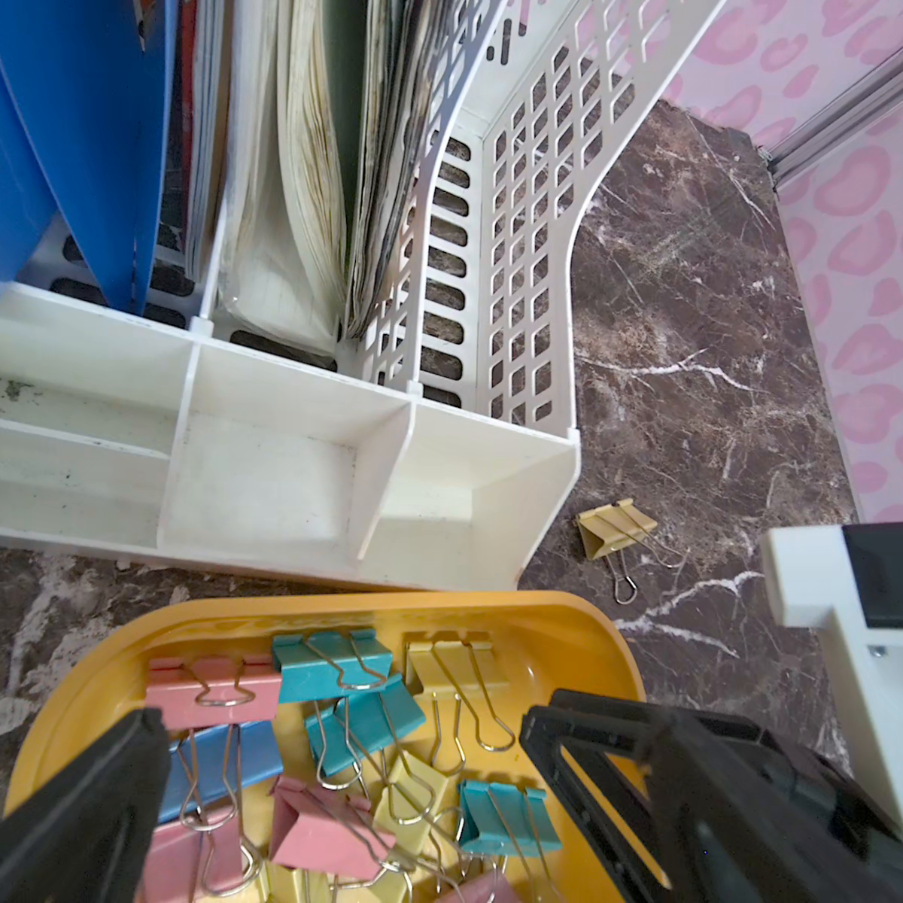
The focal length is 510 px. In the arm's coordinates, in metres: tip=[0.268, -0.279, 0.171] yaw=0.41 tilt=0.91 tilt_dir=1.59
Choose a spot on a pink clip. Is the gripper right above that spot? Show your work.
Pink clip: pixel (328, 844)
Where the gripper would land: (264, 690)
Error right in the image ≈ 0.027 m
Error up in the image ≈ -0.052 m
Image right, in the arm's axes = (cos(yaw), sin(yaw)) = (cos(0.41), sin(0.41)) = (0.917, 0.399)
Image up, in the arm's axes = (-sin(yaw), cos(yaw)) = (-0.399, 0.917)
Move = error right * image right + error up * image up = 0.027 * (0.917, 0.399) + (-0.052) * (-0.399, 0.917) = (0.046, -0.037) m
New position = tip + move = (0.268, -0.279) + (0.046, -0.037) = (0.314, -0.316) m
Distance to move = sqrt(0.046^2 + (-0.037)^2) = 0.059 m
Lined up (within 0.02 m)? 0.059 >= 0.02, so no
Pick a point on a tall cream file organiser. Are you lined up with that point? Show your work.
Tall cream file organiser: pixel (283, 443)
Where the gripper would land: (264, 690)
Error right in the image ≈ -0.001 m
Error up in the image ≈ 0.098 m
Image right, in the arm's axes = (cos(yaw), sin(yaw)) = (cos(0.41), sin(0.41)) = (0.917, 0.399)
Image up, in the arm's axes = (-sin(yaw), cos(yaw)) = (-0.399, 0.917)
Move = error right * image right + error up * image up = -0.001 * (0.917, 0.399) + 0.098 * (-0.399, 0.917) = (-0.040, 0.089) m
New position = tip + move = (0.268, -0.279) + (-0.040, 0.089) = (0.228, -0.190) m
Distance to move = sqrt((-0.040)^2 + 0.089^2) = 0.098 m
Lined up (within 0.02 m)? 0.098 >= 0.02, so no
